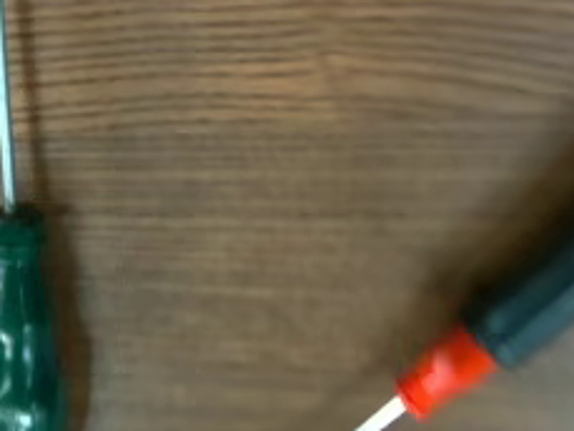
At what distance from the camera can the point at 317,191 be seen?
186 millimetres

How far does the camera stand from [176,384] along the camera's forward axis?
205 mm

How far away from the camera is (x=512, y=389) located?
0.666 ft

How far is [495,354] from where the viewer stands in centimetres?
18.1

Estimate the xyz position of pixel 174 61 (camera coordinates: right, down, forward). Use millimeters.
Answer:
(-25, -34, 176)

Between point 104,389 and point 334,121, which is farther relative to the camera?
point 104,389

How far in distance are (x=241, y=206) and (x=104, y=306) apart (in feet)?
0.143

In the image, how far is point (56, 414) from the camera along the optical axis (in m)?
0.192

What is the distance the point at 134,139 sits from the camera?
182 mm

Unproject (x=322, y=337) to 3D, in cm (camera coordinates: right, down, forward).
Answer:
(0.8, 2.9, 19.9)

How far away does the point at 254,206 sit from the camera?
0.615 ft

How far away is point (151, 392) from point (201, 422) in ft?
0.050

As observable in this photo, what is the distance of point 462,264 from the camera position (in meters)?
0.191

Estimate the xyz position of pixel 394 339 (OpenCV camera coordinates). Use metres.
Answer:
(0.025, 0.029, 0.199)

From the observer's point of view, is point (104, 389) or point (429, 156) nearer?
point (429, 156)

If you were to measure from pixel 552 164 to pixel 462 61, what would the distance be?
0.030m

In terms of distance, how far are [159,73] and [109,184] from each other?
0.029 m

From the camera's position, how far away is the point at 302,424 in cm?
20.8

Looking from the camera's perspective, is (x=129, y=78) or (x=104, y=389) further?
(x=104, y=389)

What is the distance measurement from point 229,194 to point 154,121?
2.4 centimetres
